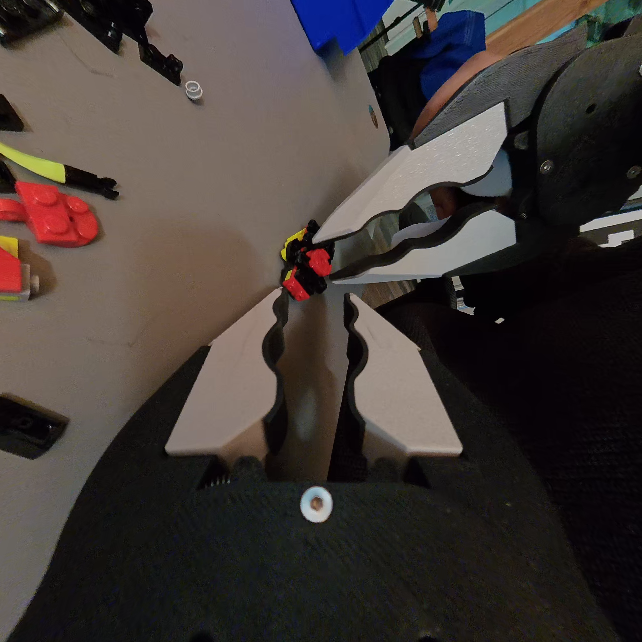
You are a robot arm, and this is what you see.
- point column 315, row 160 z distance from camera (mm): 233
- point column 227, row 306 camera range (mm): 127
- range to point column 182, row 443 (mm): 64
